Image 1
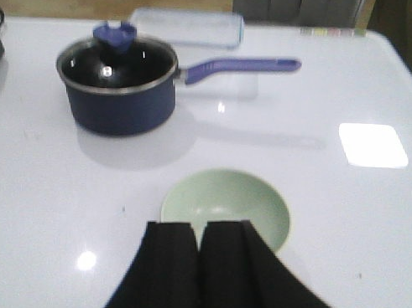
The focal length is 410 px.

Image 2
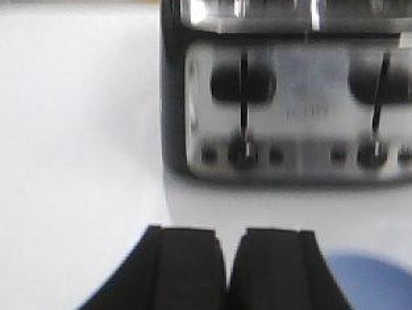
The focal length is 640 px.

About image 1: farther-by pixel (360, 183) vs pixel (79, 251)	97 millimetres
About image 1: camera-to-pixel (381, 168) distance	576 millimetres
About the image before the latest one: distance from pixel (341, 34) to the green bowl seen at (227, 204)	548 millimetres
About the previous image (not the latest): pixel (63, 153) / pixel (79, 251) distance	166 millimetres
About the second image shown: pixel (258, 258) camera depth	104 millimetres
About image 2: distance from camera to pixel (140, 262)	102 millimetres
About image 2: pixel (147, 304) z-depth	91 millimetres
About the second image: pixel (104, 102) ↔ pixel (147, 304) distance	658 millimetres
